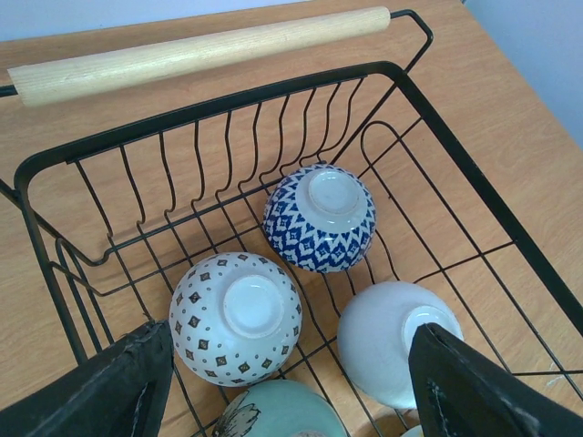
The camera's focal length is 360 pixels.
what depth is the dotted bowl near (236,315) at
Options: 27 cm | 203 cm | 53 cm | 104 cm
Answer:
27 cm
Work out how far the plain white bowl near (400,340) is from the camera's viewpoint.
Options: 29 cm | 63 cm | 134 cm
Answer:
29 cm
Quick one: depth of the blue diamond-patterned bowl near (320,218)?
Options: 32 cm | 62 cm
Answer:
32 cm
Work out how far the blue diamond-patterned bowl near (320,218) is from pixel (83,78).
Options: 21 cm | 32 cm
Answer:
21 cm
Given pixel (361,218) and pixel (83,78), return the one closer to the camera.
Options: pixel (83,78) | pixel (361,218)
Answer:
pixel (83,78)
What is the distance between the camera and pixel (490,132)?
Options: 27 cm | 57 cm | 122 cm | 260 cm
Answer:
57 cm
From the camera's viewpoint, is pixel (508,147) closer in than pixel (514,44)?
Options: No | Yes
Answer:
Yes
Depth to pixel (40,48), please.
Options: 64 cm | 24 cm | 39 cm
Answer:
39 cm
